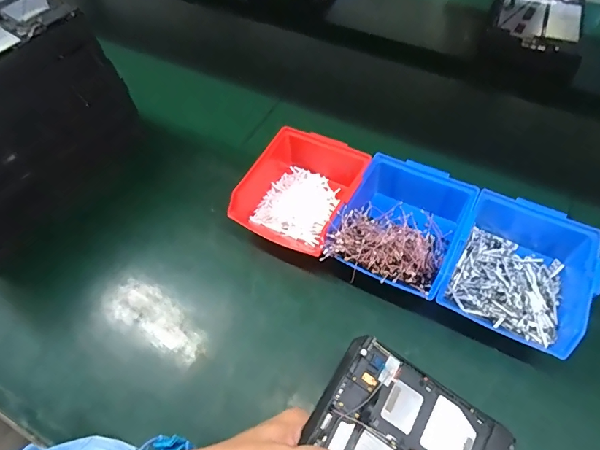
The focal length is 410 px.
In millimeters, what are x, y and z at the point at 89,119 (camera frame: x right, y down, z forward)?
(-241, -121, 477)

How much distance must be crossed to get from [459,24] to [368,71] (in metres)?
0.586

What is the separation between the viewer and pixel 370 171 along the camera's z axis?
454 mm

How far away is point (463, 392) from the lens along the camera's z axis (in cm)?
37.8

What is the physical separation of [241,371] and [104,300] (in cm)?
17.7

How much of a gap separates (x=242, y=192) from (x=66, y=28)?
0.238 meters

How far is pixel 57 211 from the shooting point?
483 millimetres

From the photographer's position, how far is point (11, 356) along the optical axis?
424 mm

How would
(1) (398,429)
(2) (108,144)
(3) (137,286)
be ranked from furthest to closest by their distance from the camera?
1. (2) (108,144)
2. (3) (137,286)
3. (1) (398,429)

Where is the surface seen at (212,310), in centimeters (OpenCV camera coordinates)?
(-9.5, 9.3, 44.3)

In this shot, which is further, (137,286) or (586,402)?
(137,286)

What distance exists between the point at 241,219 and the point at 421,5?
913mm

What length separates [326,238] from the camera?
16.22 inches

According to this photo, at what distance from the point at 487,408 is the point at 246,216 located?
31.7 centimetres

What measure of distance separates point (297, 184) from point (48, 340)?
322mm

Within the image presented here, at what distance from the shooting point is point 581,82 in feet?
2.090

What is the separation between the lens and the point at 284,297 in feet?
1.460

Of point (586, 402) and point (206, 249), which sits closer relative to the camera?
point (586, 402)

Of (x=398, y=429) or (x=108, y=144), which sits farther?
(x=108, y=144)

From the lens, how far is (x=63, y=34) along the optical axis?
42.0 centimetres

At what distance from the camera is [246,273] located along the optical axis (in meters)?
0.465

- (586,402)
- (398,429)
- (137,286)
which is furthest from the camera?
(137,286)

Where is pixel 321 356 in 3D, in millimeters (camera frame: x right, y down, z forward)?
(22, 131, 405)
